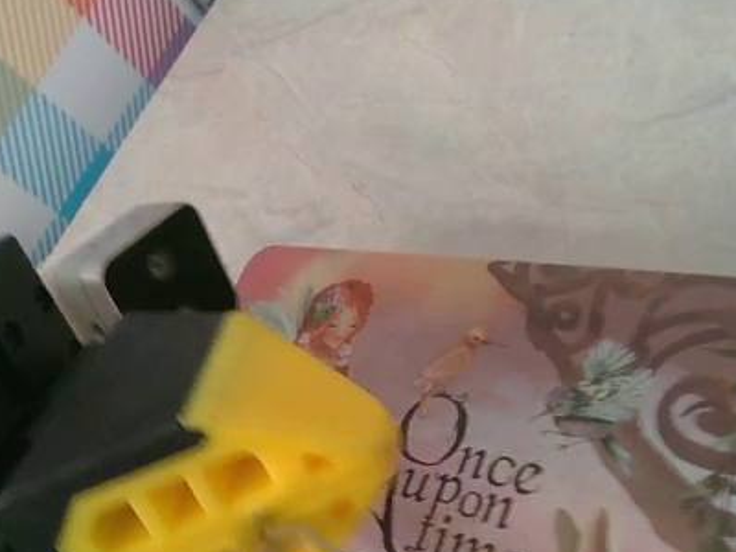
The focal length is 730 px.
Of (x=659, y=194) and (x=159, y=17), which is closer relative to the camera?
(x=659, y=194)

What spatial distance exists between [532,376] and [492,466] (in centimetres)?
3.3

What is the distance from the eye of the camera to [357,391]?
13.8cm

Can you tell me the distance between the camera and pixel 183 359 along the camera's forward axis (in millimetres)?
132

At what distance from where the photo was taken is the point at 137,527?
124 millimetres

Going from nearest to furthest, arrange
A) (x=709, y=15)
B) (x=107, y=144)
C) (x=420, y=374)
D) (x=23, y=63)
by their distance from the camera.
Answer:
1. (x=420, y=374)
2. (x=709, y=15)
3. (x=23, y=63)
4. (x=107, y=144)

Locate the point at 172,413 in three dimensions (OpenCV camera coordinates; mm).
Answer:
(-33, 23, 117)

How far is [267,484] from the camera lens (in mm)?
125

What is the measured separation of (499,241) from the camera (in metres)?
0.394

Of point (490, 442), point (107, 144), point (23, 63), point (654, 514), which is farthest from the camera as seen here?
point (107, 144)

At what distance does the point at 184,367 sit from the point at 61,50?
694 millimetres

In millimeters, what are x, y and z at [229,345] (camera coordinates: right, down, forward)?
(-26, 13, 132)

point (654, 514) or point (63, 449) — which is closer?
point (63, 449)

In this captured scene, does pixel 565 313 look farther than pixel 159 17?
No

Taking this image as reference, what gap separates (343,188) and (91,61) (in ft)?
1.333

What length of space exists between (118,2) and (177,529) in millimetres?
751

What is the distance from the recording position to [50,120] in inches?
28.38

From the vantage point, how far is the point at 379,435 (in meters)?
0.132

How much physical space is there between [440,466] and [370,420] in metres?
0.118

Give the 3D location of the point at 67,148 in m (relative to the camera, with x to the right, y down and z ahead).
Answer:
(-0.312, -0.133, 0.738)

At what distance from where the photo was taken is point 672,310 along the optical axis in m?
0.232

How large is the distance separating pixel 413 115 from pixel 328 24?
0.166 metres

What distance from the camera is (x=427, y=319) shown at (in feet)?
0.916
